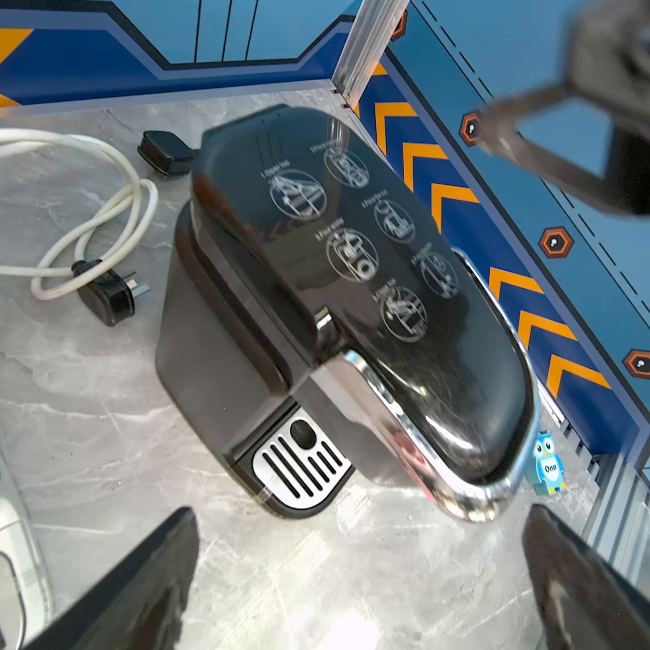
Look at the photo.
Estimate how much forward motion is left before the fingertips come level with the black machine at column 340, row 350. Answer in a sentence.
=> The forward distance from the fingertips along the approach axis to the black machine at column 340, row 350 is 61 mm.
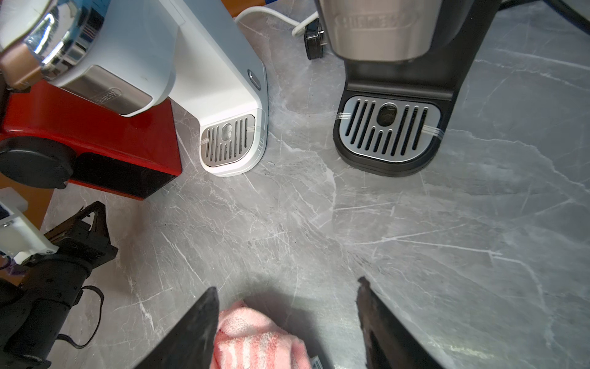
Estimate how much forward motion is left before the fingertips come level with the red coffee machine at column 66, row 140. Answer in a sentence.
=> The forward distance from the fingertips along the approach axis to the red coffee machine at column 66, row 140 is 172 mm.
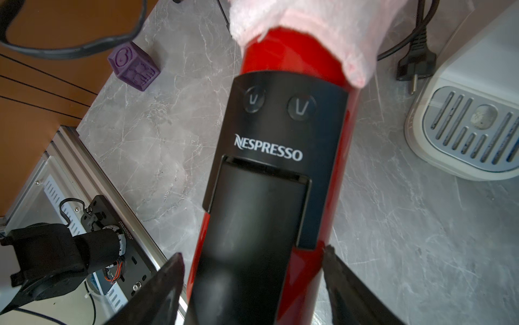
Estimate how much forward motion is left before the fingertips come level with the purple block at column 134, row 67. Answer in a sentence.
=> The forward distance from the fingertips along the approach axis to the purple block at column 134, row 67 is 307 mm.
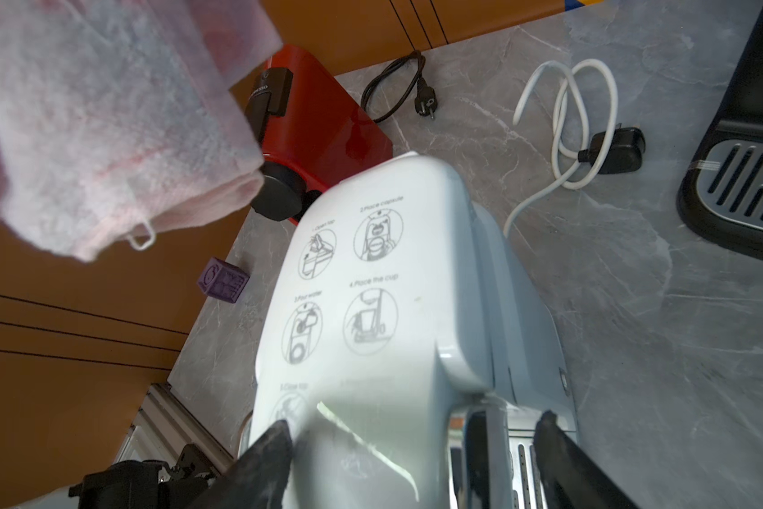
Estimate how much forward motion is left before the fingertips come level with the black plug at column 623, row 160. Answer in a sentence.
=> The forward distance from the fingertips along the approach axis to the black plug at column 623, row 160 is 257 mm.
